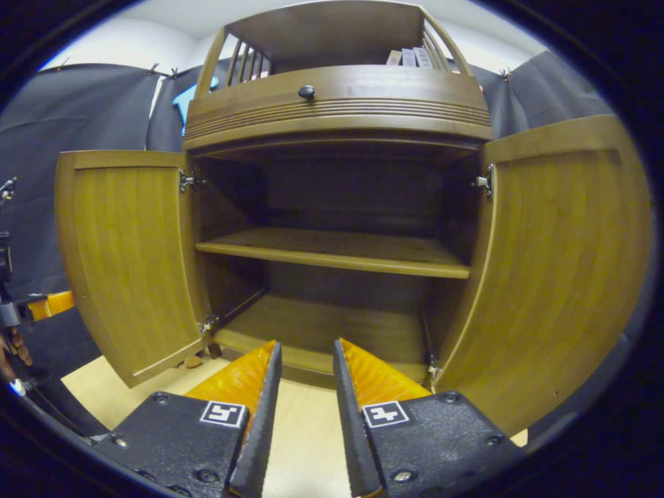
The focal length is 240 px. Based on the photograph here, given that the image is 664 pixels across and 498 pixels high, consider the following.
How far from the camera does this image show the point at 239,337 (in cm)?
53.2

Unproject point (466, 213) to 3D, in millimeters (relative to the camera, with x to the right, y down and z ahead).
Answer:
(248, -72, 375)

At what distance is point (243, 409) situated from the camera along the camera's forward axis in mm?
61

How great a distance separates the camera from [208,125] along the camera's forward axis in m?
0.336

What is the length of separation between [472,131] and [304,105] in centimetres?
25.6

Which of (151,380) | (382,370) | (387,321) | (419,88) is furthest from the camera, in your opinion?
(387,321)

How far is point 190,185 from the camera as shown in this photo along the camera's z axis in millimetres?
386

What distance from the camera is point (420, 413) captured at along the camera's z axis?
2.35 inches

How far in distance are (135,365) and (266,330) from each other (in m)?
0.365

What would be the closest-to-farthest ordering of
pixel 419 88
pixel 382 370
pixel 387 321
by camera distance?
pixel 382 370
pixel 419 88
pixel 387 321

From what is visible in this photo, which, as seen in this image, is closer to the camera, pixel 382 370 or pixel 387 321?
pixel 382 370

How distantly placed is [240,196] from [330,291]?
435 millimetres

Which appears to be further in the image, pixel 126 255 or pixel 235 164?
pixel 235 164

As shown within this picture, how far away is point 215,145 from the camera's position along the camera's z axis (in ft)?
1.143

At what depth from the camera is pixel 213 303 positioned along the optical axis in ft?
1.718

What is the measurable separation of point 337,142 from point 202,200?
1.013ft

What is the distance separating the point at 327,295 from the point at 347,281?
0.089 m

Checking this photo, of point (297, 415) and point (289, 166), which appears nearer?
point (297, 415)

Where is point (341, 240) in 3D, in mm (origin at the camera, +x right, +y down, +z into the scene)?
(22, -22, 516)

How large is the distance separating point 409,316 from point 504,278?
507 millimetres

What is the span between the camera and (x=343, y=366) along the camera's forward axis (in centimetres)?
11.0

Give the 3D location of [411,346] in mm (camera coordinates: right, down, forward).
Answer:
(215, 288, 545)

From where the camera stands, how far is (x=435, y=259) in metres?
0.394
